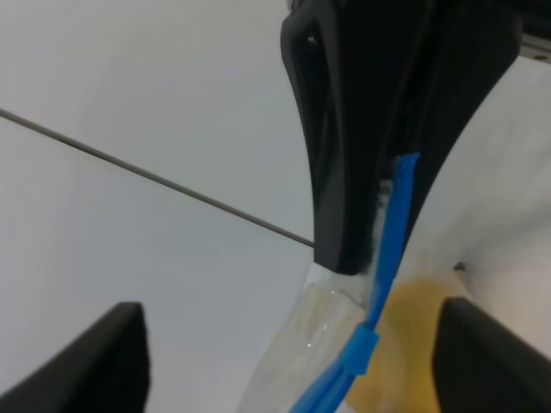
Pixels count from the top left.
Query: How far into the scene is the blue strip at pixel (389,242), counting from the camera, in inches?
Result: 6 in
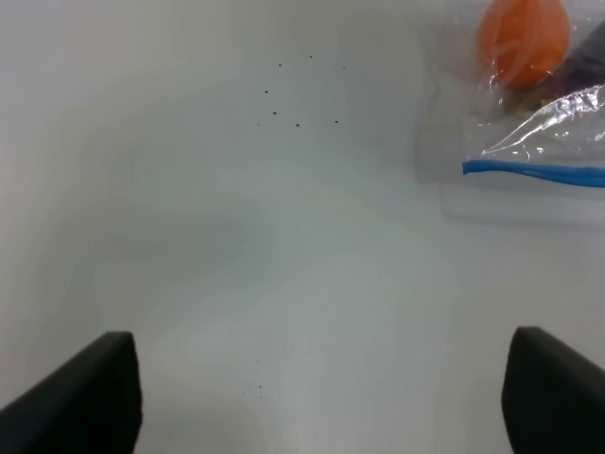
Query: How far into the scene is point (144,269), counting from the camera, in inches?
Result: 16 in
